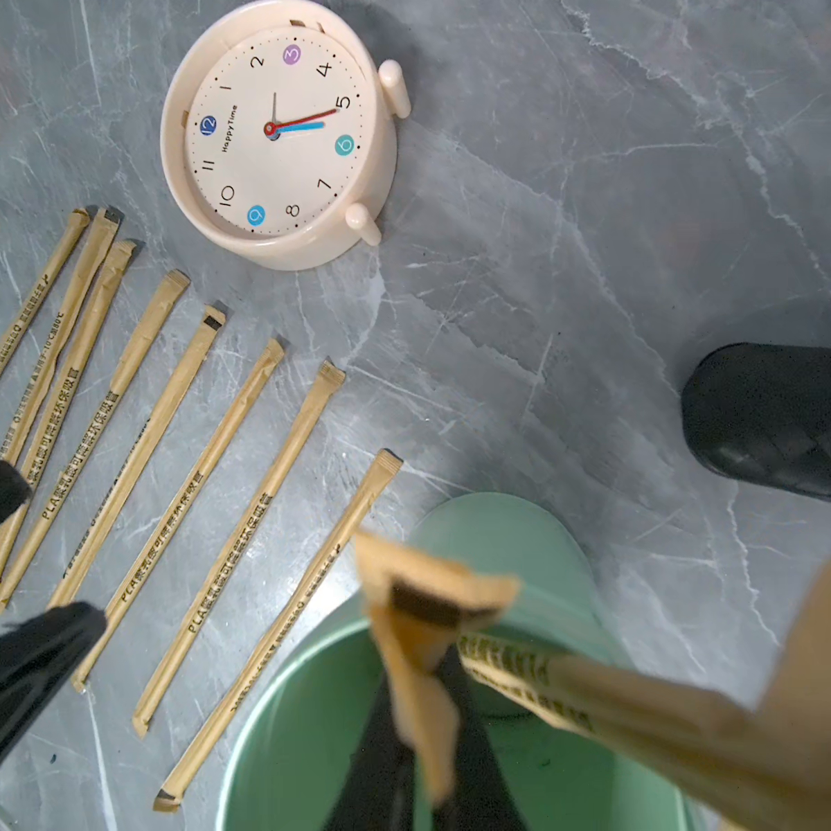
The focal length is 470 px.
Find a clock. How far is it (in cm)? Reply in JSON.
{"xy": [280, 108], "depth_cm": 24.8}
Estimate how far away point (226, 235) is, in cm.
24.6
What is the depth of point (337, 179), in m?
0.240
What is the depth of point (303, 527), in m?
0.266
